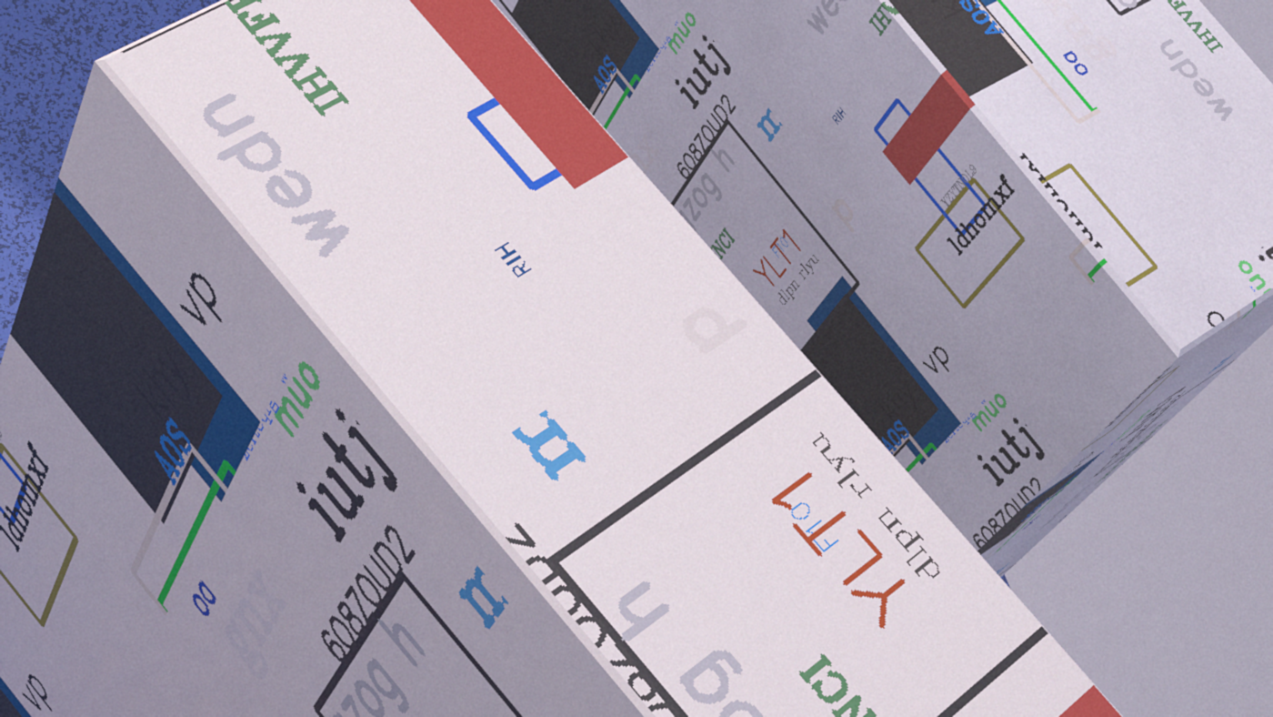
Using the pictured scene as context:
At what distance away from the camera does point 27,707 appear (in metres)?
0.462

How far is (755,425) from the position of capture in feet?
1.136

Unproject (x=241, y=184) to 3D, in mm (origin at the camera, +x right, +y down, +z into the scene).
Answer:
(-51, -23, 336)

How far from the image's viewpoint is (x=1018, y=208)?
0.411 metres

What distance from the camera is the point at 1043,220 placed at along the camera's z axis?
0.408 metres

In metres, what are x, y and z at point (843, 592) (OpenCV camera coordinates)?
(0.027, 0.031, 0.338)

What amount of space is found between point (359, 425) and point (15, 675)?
0.153 metres

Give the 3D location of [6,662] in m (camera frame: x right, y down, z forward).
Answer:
(-0.112, 0.054, 0.459)

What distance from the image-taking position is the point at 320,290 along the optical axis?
1.091 feet

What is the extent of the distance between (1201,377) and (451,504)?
0.177 m

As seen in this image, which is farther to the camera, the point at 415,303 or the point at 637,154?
the point at 637,154

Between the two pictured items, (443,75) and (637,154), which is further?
(637,154)

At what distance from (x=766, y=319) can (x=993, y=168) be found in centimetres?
7.2

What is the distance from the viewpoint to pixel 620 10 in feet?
1.523

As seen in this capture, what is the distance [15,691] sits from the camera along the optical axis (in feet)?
1.519

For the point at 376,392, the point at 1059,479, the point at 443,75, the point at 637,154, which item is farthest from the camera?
the point at 637,154

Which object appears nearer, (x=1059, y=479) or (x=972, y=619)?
(x=972, y=619)

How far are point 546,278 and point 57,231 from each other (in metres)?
0.074

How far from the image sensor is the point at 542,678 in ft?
1.088

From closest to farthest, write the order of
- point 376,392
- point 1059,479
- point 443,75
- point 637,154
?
point 376,392
point 443,75
point 1059,479
point 637,154

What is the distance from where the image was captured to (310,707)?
383 mm

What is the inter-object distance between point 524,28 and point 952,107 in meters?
0.106
